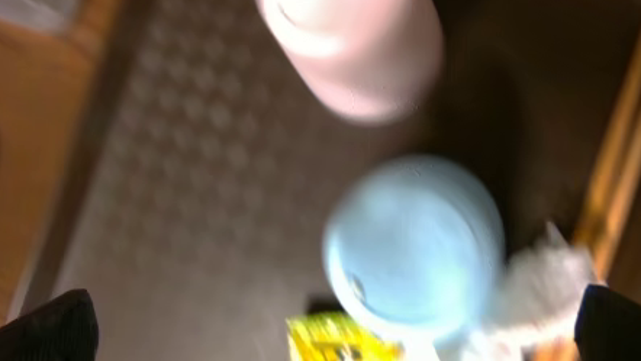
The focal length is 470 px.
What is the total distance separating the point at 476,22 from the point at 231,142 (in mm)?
144

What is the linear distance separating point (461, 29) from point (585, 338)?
17.5 centimetres

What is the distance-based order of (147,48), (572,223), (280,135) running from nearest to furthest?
(572,223) → (280,135) → (147,48)

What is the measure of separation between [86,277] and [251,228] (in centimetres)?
11.0

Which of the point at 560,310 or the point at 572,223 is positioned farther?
the point at 572,223

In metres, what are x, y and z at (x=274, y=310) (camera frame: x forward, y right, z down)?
(0.254, -0.024, 0.069)

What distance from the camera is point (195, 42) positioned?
0.883 feet

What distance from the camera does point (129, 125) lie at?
0.917 feet

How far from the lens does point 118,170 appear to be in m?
0.281

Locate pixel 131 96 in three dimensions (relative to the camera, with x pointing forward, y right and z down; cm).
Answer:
(28.0, -11.2, -5.0)

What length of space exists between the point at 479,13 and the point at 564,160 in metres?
0.083

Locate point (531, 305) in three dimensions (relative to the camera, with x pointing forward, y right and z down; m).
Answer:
(0.178, 0.080, 0.047)

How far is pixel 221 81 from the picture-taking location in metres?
0.265

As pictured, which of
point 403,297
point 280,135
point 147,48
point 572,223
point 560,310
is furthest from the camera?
point 147,48

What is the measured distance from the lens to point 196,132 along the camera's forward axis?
10.55 inches

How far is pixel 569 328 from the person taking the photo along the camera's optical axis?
6.80 inches

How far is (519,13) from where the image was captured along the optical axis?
0.223m

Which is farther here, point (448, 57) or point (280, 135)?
point (280, 135)

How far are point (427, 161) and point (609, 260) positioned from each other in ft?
0.305

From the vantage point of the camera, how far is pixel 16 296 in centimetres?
29.9

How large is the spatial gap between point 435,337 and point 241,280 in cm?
13.4

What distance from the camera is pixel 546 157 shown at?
21.9cm

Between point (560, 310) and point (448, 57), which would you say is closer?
point (560, 310)
